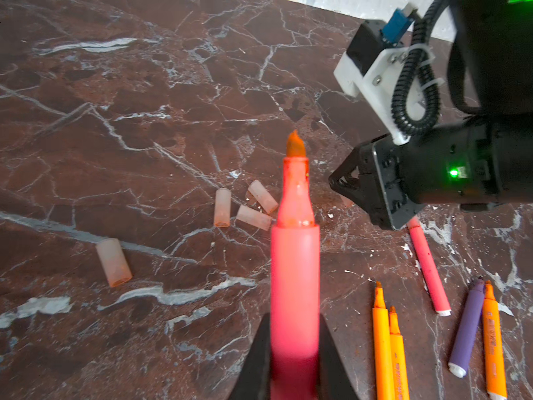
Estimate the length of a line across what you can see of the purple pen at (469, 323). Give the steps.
Physical size ≈ 11.8 cm
Endpoints: (455, 375), (482, 280)
Size in the image = sqrt((482 - 455)^2 + (375 - 280)^2) = 99 px
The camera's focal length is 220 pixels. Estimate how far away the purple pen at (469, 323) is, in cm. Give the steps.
Depth = focal length * physical size / size in the image = 220 * 11.8 / 99 = 26.2 cm
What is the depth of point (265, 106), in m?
0.316
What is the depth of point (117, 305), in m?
0.186
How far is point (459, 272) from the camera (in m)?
0.300
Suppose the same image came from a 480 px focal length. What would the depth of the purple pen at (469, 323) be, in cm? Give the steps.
Depth = focal length * physical size / size in the image = 480 * 11.8 / 99 = 57.2 cm
